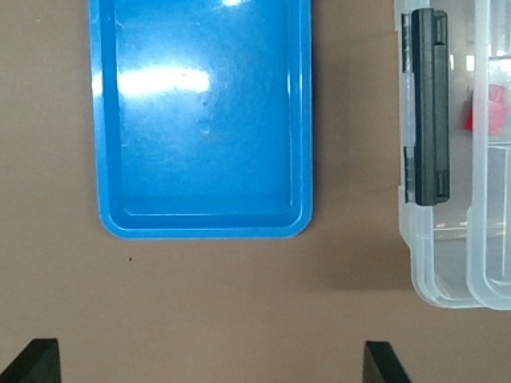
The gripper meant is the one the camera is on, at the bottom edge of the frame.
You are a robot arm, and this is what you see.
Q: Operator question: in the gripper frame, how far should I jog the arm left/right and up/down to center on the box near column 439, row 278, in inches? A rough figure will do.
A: 8 in to the right; 3 in down
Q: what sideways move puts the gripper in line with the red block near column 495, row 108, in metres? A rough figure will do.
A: 0.24 m to the right
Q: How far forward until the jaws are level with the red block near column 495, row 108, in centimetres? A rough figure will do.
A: 31 cm
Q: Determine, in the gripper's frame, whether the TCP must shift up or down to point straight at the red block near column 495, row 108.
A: up
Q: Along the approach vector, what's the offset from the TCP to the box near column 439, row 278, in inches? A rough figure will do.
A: 13 in
